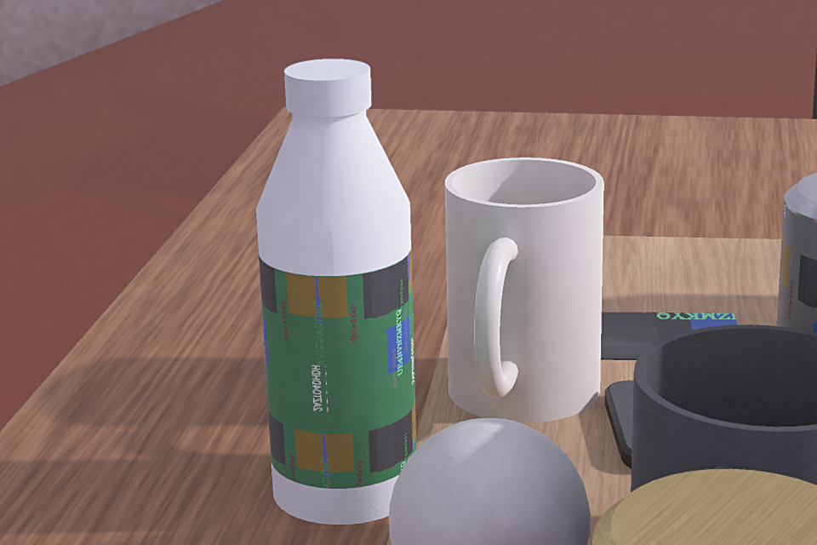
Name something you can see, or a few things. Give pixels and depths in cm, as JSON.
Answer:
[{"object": "bottle", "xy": [336, 304], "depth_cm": 59.8}]

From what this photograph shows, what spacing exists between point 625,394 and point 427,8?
387.2cm

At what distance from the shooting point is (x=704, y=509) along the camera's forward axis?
388mm

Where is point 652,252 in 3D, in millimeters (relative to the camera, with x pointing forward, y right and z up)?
(888, 127, 10)

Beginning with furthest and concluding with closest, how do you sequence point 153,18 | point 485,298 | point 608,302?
point 153,18, point 608,302, point 485,298

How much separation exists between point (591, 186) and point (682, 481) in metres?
0.32

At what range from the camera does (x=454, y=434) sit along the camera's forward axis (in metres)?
0.55

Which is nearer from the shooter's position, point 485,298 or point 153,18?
point 485,298

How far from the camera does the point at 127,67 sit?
13.110 feet

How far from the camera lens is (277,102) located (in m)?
3.68

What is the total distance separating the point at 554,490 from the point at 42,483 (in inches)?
9.01

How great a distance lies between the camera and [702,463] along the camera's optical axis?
1.642ft

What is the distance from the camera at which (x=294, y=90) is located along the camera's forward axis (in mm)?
589

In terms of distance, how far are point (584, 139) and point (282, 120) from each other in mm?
204

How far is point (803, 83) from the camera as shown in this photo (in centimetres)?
372.1

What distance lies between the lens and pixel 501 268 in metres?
0.66

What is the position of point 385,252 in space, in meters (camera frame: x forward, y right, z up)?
(0.600, -0.008, 0.007)

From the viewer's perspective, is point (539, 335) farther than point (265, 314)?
Yes
